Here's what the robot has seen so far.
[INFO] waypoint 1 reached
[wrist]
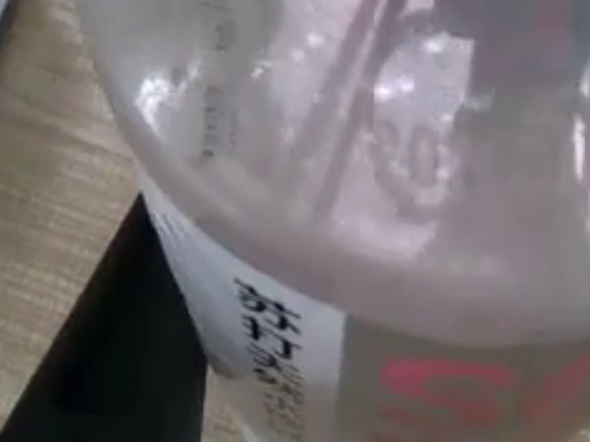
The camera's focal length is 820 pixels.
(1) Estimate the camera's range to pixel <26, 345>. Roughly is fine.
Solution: Somewhere near 8 inches.
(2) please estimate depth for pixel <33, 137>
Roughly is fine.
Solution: Around 9 inches.
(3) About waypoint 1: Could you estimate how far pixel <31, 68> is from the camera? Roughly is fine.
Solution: Maybe 9 inches.
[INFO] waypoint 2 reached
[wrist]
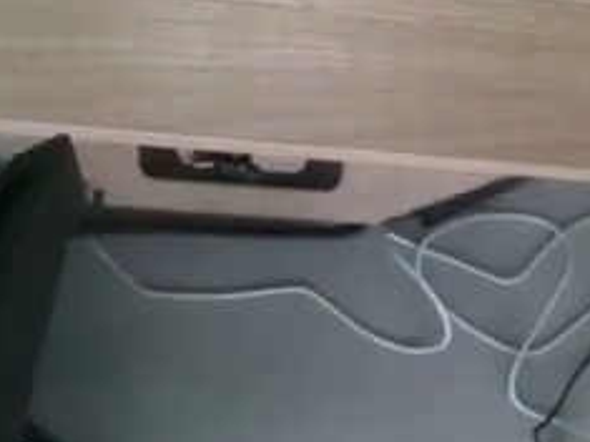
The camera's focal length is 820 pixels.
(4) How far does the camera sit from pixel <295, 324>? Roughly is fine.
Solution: It's 42 inches away.
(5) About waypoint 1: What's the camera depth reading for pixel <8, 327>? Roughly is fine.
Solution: It's roughly 8 inches from the lens.
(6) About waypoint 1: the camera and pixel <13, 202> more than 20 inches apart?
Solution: No
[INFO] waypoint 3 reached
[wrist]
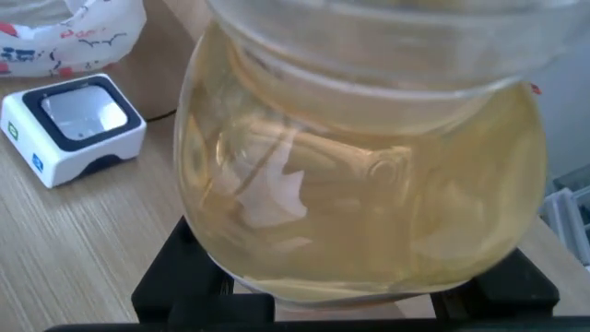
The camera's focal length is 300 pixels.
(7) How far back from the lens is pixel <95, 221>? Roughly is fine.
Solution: Roughly 14 inches from the viewpoint.
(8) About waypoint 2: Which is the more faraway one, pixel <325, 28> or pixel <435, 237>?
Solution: Pixel <435, 237> sits farther back.
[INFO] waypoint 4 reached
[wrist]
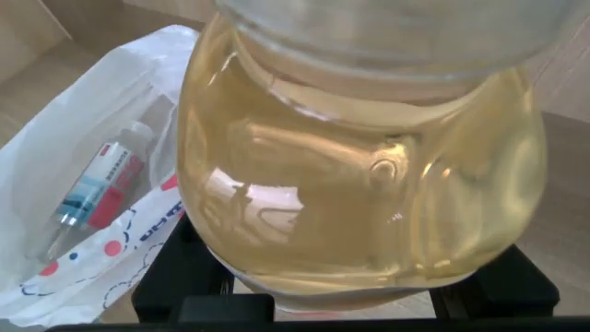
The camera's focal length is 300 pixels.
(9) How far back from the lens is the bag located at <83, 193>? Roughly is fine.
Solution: Somewhere near 14 inches.
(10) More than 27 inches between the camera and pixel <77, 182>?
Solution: No
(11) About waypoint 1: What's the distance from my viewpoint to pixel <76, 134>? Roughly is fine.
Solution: 9 inches.
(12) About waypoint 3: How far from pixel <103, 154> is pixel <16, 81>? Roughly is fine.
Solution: My estimate is 6 inches.
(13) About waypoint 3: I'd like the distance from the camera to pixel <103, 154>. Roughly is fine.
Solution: The depth is 14 inches.
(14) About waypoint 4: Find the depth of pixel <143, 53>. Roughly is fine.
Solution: Roughly 16 inches from the viewpoint.
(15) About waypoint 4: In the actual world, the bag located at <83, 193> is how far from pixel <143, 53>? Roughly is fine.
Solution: ~8 inches
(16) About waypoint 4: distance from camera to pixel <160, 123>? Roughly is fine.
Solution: 17 inches, roughly.
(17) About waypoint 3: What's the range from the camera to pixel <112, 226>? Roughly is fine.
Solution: Approximately 14 inches.
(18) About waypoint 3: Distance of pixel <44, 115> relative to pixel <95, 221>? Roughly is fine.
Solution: The distance is about 5 inches.
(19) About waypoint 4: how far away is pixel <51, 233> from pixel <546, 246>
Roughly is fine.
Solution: Looks like 21 inches.
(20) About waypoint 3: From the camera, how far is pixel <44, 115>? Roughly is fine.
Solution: That's 13 inches.
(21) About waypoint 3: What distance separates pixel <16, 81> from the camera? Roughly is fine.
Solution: It's about 14 inches away.
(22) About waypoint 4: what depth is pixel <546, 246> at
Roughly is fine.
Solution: I'd estimate 13 inches.
